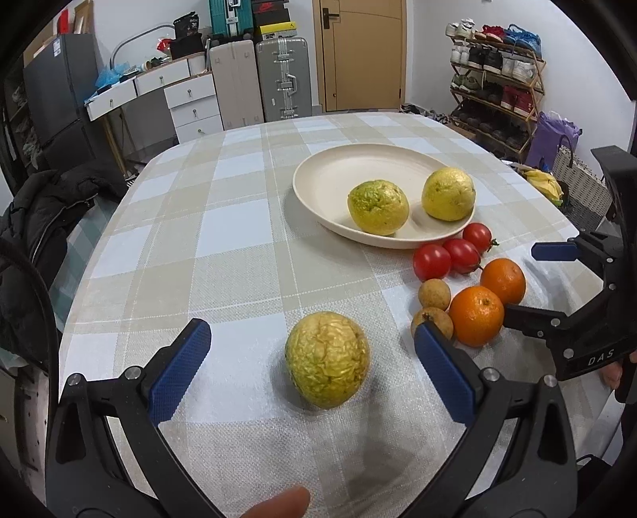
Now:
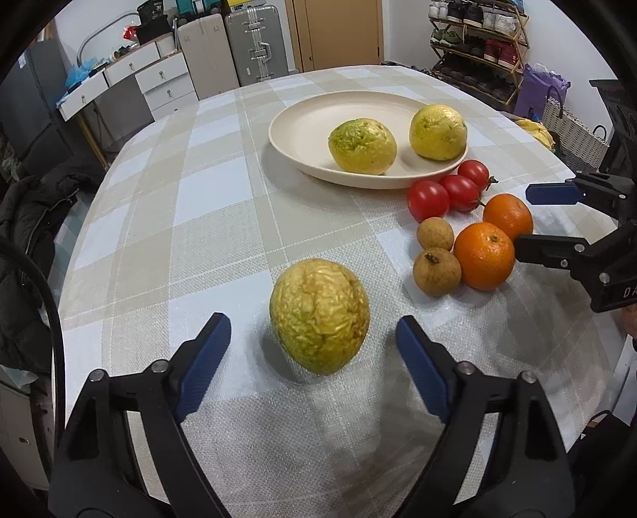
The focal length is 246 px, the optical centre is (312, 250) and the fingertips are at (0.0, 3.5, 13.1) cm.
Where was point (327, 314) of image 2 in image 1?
[335, 360]
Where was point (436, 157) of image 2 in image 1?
[445, 218]
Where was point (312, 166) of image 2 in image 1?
[331, 222]
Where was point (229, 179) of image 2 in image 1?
[251, 219]
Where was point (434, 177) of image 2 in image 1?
[439, 240]
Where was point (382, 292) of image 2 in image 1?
[382, 342]
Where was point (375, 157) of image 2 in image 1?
[388, 219]
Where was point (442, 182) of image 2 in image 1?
[446, 245]
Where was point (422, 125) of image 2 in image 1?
[434, 188]
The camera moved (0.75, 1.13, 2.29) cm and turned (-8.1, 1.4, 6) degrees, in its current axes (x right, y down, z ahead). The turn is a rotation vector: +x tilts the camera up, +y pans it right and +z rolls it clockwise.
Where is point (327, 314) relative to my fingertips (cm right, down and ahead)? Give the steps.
Match in image 1: (335, 360)
Lens distortion: too large to triangulate
Depth: about 10.2 cm
Right of the camera = (x - centre x) * depth / focal length = (327 - 312) * 10.2 / 246 = 0.6 cm
Down from the camera = (y - centre y) * depth / focal length = (314 - 250) * 10.2 / 246 = 2.7 cm
From the fingertips = (right, down, depth) - fingertips = (0.6, 2.7, 10.2) - (0.0, 3.5, 13.1) = (0.6, -0.8, -2.9) cm
Would the fingertips close on that exact spot? maybe
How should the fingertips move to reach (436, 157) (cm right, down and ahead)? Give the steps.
Match in image 1: (445, 218)
Lens distortion: too large to triangulate
Depth: about 22.0 cm
Right of the camera: about 13.1 cm
Down from the camera: about -9.8 cm
From the fingertips = (right, down, depth) - fingertips = (13.1, -9.8, 22.0) - (0.0, 3.5, 13.1) = (13.1, -13.3, 8.9) cm
Would the fingertips close on that exact spot? no
